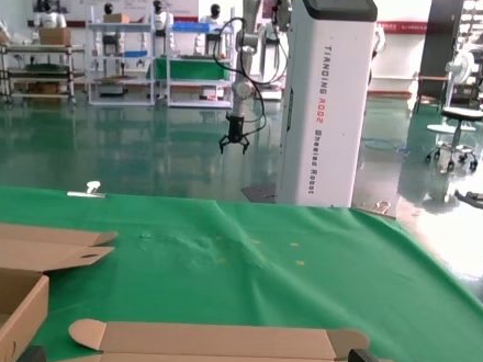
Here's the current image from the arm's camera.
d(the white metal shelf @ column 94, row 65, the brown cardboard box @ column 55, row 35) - 25.7 inches.
